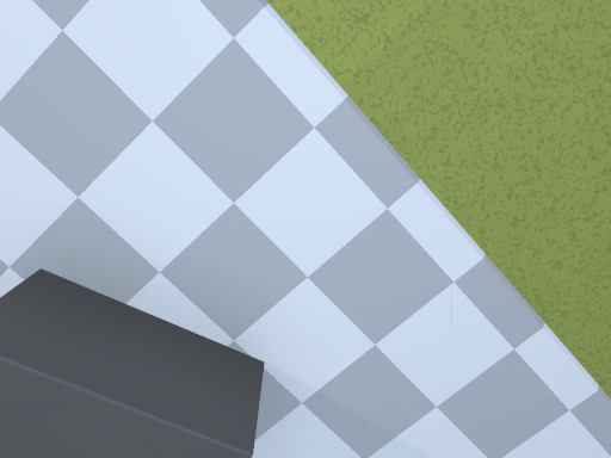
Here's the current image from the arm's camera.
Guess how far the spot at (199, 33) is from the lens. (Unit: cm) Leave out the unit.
17.3
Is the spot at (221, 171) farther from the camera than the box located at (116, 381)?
Yes.
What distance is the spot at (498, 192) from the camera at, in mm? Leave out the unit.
1127
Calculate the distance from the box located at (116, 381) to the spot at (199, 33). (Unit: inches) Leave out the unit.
4.8
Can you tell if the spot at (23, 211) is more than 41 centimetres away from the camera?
No.
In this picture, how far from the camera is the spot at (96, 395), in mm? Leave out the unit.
151
